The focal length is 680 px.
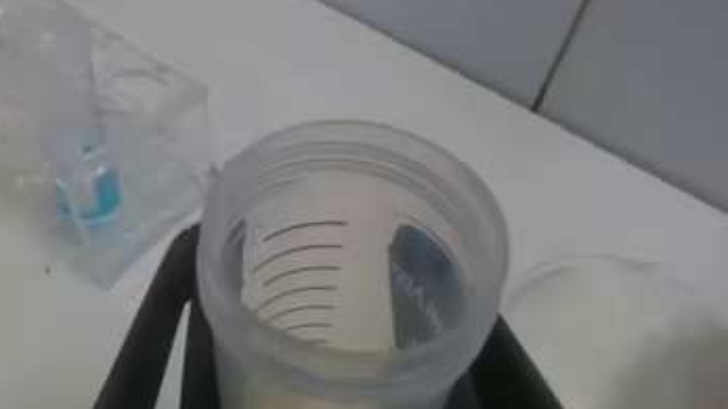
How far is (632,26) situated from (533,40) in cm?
5.4

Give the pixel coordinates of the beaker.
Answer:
(636,397)

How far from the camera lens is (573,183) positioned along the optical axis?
40.9 cm

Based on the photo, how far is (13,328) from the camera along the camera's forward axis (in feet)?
0.966

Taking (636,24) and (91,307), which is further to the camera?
(636,24)

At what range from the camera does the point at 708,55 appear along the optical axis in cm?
37.0

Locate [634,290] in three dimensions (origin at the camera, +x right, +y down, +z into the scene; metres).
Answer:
(0.135, 0.045, 0.367)

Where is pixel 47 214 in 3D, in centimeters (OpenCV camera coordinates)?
(-16.6, 0.4, 33.8)

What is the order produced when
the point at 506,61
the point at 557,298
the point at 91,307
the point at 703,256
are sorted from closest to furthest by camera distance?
the point at 91,307 → the point at 557,298 → the point at 703,256 → the point at 506,61

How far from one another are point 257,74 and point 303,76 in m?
0.029

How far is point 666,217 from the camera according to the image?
404 mm

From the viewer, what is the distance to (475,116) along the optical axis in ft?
1.425

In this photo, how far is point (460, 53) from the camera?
0.449m

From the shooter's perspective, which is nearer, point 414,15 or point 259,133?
point 259,133

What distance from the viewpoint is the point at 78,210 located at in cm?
29.8

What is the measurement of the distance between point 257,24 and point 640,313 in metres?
0.293

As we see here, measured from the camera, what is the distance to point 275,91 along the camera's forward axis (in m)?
0.425

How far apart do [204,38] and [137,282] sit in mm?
194
